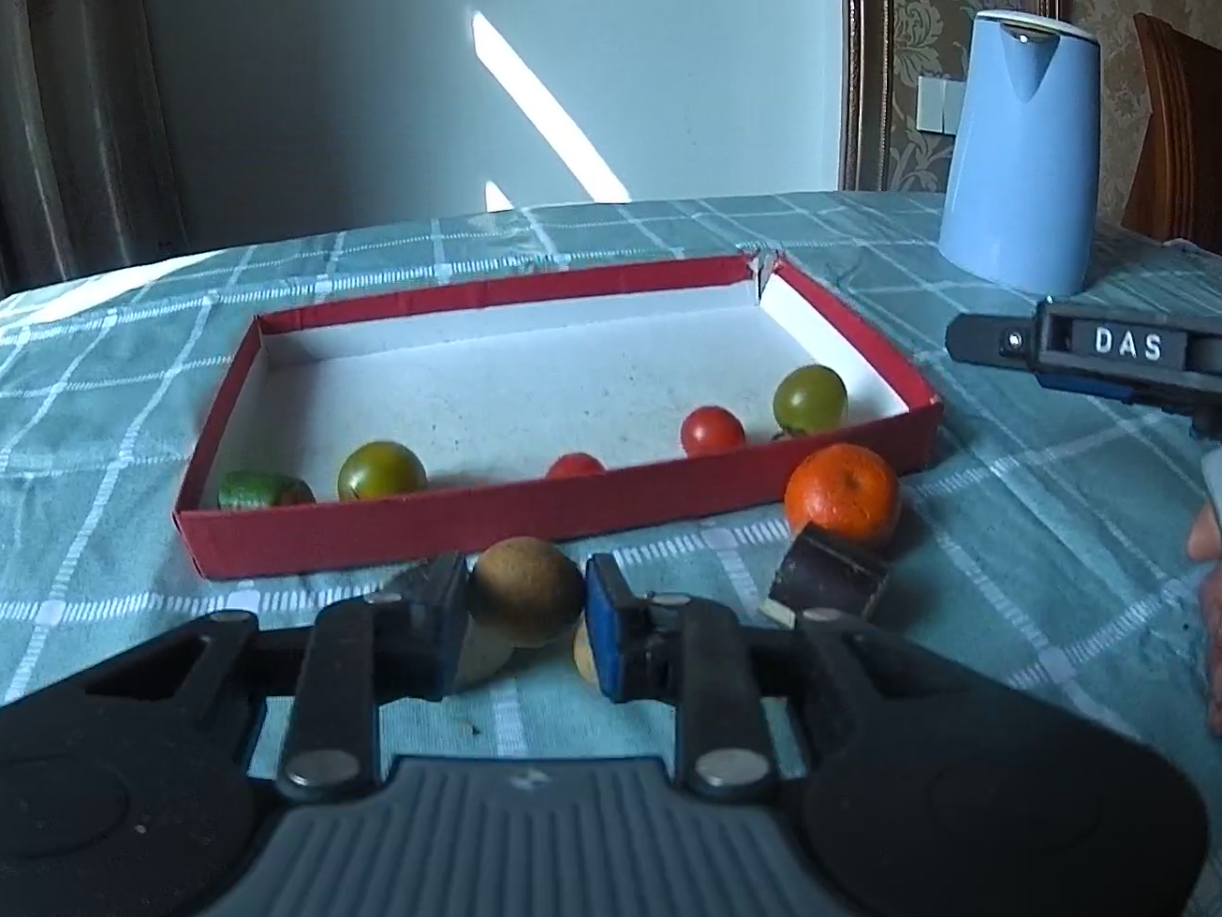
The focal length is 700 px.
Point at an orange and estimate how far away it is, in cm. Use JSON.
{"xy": [843, 487], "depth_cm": 22.8}
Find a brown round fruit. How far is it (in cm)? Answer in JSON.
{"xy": [526, 593], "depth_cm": 13.5}
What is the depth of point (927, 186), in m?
0.975
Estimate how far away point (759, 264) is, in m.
0.424
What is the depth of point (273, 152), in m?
1.170
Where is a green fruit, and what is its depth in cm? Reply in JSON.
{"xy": [380, 470], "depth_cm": 25.4}
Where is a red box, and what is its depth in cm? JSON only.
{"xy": [494, 377], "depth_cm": 36.6}
